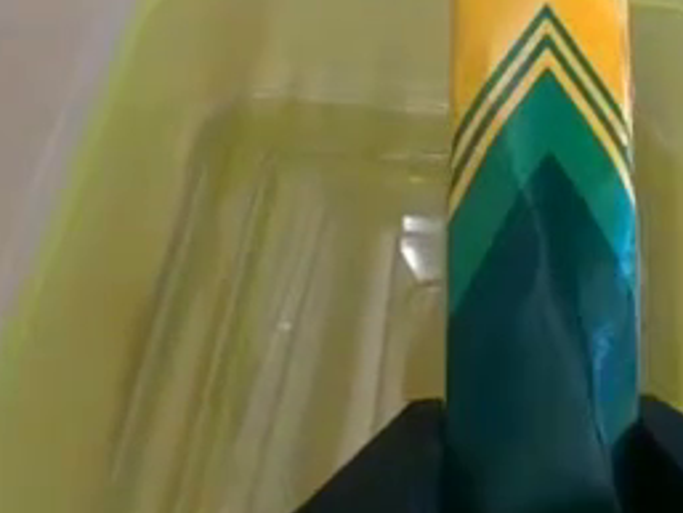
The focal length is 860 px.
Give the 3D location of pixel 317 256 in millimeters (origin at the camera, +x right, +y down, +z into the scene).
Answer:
(-5, 0, 196)

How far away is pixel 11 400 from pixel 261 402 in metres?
0.049

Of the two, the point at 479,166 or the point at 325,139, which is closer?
the point at 479,166

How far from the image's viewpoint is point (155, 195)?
0.204m

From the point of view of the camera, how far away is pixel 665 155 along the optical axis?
206mm

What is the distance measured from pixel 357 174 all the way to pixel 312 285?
0.032 m

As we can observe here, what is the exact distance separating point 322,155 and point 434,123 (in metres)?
0.029

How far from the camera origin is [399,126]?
0.704 feet

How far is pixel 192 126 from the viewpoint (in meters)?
0.214

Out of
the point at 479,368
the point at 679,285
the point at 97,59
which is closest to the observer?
the point at 479,368

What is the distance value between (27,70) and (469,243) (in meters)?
0.167

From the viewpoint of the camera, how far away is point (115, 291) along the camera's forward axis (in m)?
0.191

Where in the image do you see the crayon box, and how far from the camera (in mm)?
[532, 205], 96 mm

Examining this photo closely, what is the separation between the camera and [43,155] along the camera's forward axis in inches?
8.48

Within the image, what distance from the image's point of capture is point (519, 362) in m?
0.091

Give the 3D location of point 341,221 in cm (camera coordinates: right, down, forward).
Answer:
(0.1, -0.8, 20.1)

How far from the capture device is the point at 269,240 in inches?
7.84

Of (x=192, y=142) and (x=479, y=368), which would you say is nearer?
(x=479, y=368)
